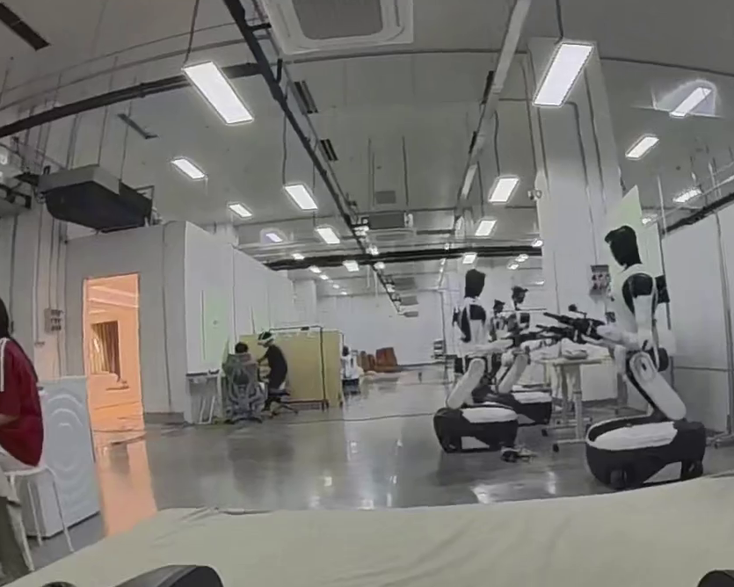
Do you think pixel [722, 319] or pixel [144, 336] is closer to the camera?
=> Pixel [722, 319]
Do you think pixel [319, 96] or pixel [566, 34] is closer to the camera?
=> Pixel [566, 34]
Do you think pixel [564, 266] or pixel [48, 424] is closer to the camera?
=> Pixel [48, 424]
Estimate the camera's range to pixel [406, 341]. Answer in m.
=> Approx. 8.56 meters
